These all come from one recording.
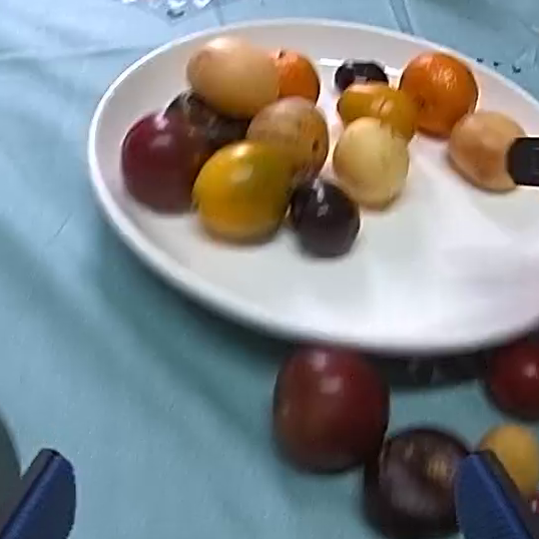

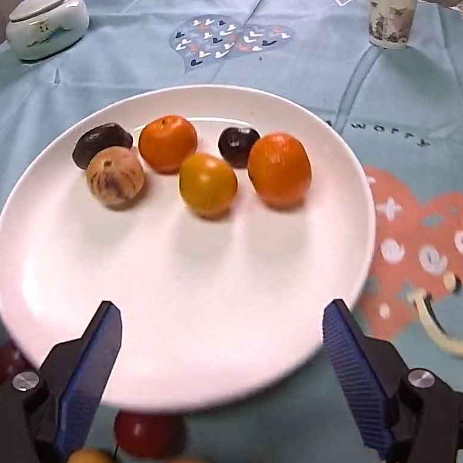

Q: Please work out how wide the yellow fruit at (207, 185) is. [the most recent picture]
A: 4.1 cm.
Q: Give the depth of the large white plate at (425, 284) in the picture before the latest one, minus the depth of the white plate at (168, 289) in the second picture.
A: 4.1 cm.
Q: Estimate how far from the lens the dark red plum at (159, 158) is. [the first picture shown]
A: 25.5 cm.
